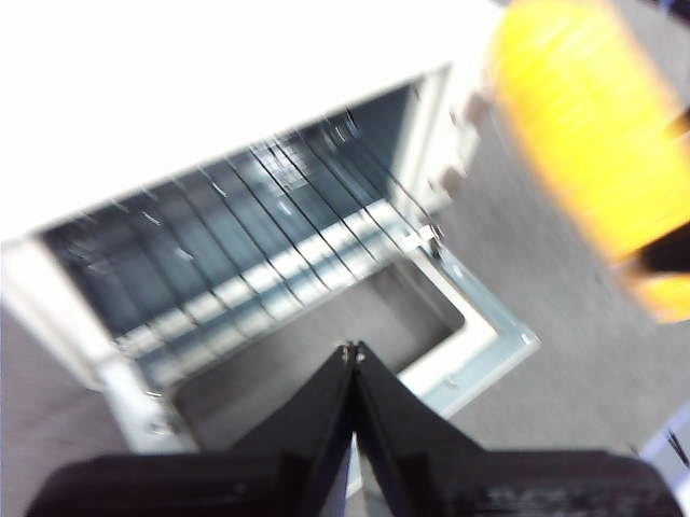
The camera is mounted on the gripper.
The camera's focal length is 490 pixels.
I need to know which of point (463, 222) and point (382, 443) is farther from the camera. Answer in a sentence.

That's point (463, 222).

Which is nearer to us in this shot, the open door at (453, 357) or the corn at (588, 129)? Answer in a sentence.

The corn is nearer the lens.

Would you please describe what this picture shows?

A dark gripper is in front of a small white oven with its door open and a wire rack inside, on a grey surface, with a blurry yellow corn-like object at the upper right.

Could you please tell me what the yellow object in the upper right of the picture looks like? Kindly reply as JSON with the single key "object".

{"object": "ear of corn"}

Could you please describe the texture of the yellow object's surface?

Its surface looks bumpy, with small rounded kernels.

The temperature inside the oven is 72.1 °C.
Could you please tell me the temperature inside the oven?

72.1 °C

